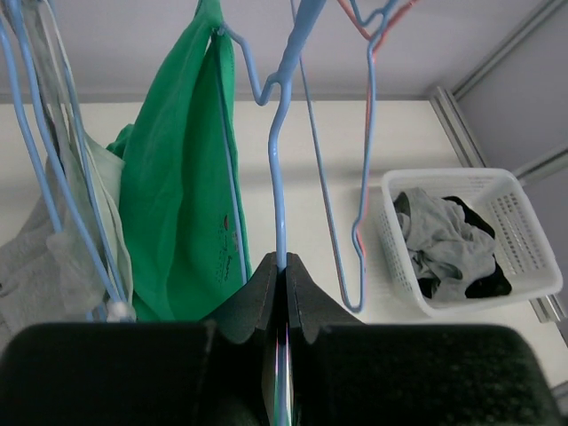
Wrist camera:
**Question:** Farther one, the surface at column 41, row 294 or the basket near column 524, row 231?
**Answer:** the basket near column 524, row 231

**Question:** From the camera, how far is the surface at column 256, row 180?
**Answer:** 664 mm

**Question:** Which is further off, the surface at column 44, row 288 or the surface at column 532, row 97?
**Answer:** the surface at column 532, row 97

